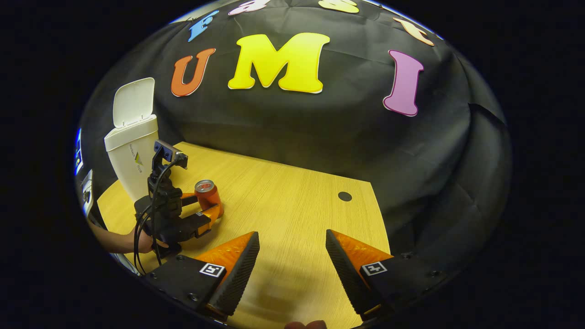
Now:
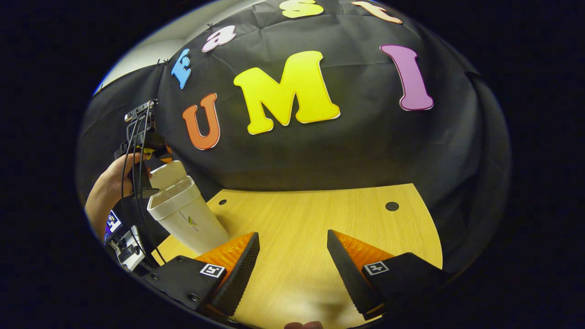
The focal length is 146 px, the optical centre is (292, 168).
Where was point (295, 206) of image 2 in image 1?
[246, 171]
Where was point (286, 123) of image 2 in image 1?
[266, 85]
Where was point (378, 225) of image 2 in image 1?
[325, 208]
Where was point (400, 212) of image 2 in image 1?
[352, 204]
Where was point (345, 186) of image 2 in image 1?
[302, 163]
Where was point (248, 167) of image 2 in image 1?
[214, 123]
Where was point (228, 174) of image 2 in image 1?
[192, 126]
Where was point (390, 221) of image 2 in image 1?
[340, 210]
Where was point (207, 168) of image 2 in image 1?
[175, 115]
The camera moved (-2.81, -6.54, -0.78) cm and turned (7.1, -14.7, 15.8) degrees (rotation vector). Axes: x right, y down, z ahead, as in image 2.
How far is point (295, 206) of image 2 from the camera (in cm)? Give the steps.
In image 1: (246, 171)
Lens distortion: too large to triangulate
Estimated depth ≈ 58.0 cm
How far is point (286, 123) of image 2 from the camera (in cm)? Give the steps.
In image 1: (266, 85)
Lens distortion: too large to triangulate
Estimated depth ≈ 49.2 cm
